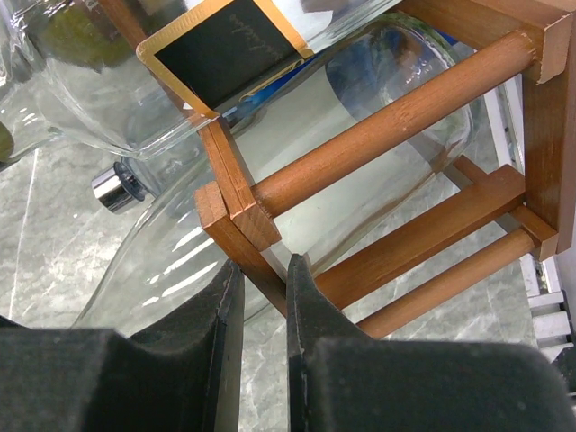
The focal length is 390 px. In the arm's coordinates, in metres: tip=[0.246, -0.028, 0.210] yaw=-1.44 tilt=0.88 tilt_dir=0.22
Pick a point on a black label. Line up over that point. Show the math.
Black label: at (233, 51)
Spot straight below the gripper: (266, 263)
Offset right in the picture ≈ -0.008 m
Offset up in the picture ≈ 0.072 m
Picture right, in the arm's axes = (cos(yaw), sin(yaw)) = (cos(-1.44), sin(-1.44)) = (0.130, -0.991)
Picture up, in the arm's axes = (-sin(yaw), cos(yaw)) = (0.991, 0.130)
Move = offset right × picture right + offset up × picture up = -0.008 × (0.130, -0.991) + 0.072 × (0.991, 0.130) = (0.070, 0.017) m
New position = tip + move = (0.246, -0.028) + (0.070, 0.017) = (0.316, -0.011) m
Length of the move = √(0.070² + 0.017²) = 0.072 m
Lined up before the move (within 0.02 m)? 0.072 ≥ 0.02, so no
